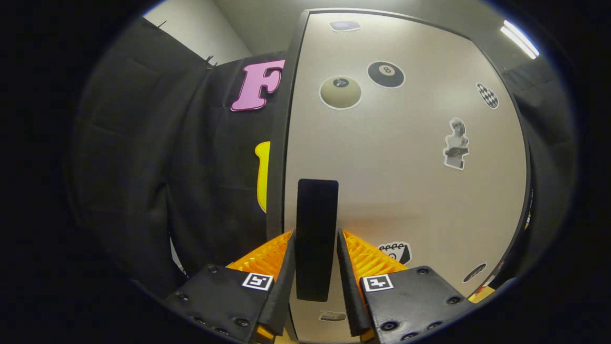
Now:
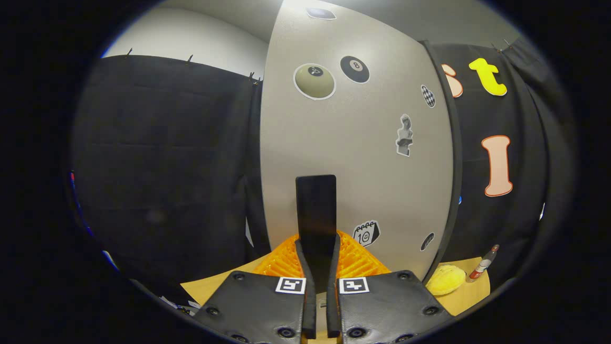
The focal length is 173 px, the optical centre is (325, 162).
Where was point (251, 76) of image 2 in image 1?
[208, 60]
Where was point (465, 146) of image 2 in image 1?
hidden
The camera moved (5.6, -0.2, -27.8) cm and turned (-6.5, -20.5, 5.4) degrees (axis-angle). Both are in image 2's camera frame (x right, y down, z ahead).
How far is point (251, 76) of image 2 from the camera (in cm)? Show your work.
Match in image 1: (208, 60)
Lens distortion: too large to triangulate
Estimated depth ~ 115.4 cm
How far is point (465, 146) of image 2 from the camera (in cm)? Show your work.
Match in image 1: hidden, so can't triangulate
Estimated depth ~ 54.8 cm
